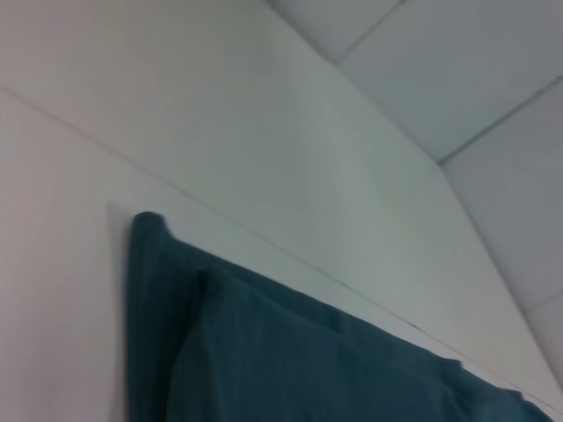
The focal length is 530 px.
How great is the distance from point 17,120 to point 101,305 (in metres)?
0.112

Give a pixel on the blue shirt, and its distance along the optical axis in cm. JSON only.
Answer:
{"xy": [265, 352], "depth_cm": 32.6}

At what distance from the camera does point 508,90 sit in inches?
42.68

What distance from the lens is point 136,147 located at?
0.356m

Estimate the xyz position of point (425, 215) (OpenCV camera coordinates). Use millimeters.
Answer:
(235, 1, 847)

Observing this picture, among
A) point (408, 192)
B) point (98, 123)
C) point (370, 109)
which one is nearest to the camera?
point (98, 123)

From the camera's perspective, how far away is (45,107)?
1.022ft

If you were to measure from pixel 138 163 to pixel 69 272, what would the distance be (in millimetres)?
110

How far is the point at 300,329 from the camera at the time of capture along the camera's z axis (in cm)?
37.4

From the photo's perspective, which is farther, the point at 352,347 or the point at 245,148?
the point at 245,148

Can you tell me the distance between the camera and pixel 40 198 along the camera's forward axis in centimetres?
26.9

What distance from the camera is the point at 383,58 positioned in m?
0.991

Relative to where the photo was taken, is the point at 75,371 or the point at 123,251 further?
the point at 123,251

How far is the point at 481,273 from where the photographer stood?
2.973 ft

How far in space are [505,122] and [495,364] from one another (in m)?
0.636

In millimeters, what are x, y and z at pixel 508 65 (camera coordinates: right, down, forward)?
(448, -288, 1042)

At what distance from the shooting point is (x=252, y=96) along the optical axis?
58.0 cm

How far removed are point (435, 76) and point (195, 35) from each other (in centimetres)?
62.1
